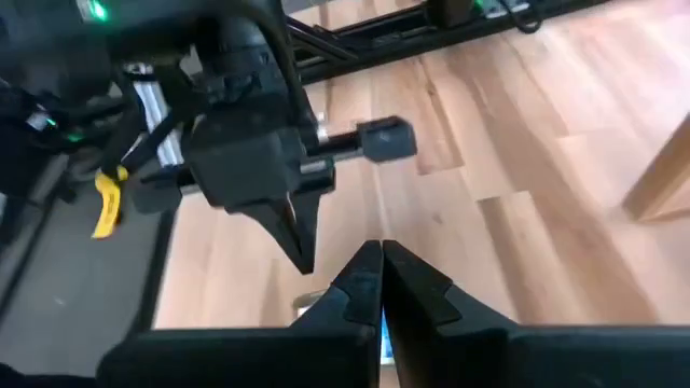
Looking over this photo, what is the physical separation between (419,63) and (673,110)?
25.3 cm

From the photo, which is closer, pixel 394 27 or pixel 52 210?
pixel 394 27

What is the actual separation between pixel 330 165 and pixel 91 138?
46.6cm

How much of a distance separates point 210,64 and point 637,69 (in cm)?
39.7

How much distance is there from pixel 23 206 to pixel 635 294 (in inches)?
96.57

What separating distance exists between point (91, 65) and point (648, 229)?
0.368m

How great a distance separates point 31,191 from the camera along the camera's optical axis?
1.842 meters

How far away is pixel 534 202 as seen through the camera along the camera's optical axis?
0.983 ft

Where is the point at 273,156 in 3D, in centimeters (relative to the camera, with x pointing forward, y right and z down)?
(16.2, -3.7, -1.8)

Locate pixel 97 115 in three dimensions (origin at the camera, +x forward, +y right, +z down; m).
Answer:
(0.518, -0.382, -0.118)

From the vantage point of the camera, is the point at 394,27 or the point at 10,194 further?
the point at 10,194

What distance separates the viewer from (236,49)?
0.630ft

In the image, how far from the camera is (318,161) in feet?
0.732

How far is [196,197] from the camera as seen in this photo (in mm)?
401

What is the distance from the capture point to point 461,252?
29.1 centimetres

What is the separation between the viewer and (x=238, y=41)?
19.1 centimetres

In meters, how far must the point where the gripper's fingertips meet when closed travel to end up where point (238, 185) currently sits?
0.094

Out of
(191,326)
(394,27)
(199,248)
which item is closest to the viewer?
(191,326)

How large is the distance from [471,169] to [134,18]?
28.1cm

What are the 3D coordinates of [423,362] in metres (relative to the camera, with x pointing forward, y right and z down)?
(0.064, 0.013, 0.031)

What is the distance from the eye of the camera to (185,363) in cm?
3.6

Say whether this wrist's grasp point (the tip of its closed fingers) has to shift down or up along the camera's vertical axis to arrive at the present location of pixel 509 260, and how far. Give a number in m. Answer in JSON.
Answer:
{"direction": "down", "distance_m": 0.034}

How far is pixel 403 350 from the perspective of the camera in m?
0.079

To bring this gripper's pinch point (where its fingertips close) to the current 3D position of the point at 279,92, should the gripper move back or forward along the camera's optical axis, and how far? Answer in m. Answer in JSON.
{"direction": "forward", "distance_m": 0.091}

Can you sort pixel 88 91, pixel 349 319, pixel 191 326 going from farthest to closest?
1. pixel 191 326
2. pixel 88 91
3. pixel 349 319

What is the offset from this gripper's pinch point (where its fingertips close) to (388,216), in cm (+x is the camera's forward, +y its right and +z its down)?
(21.8, 2.3, 0.1)

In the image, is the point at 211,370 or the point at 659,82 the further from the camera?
the point at 659,82
